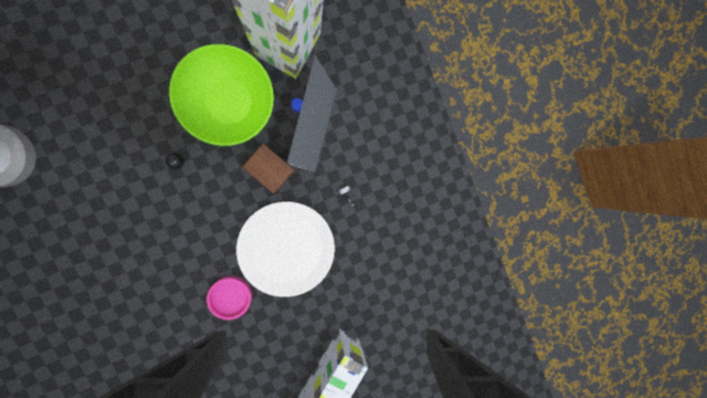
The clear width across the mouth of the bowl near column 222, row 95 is 5.4 inches.
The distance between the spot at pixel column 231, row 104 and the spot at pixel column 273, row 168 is 4.8 inches.
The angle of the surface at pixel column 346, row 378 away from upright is 90 degrees.
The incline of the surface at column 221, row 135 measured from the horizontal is 45 degrees.
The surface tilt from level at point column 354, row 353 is 90 degrees.
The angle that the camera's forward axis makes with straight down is 9 degrees.
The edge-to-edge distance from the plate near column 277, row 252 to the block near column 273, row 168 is 0.7 inches.
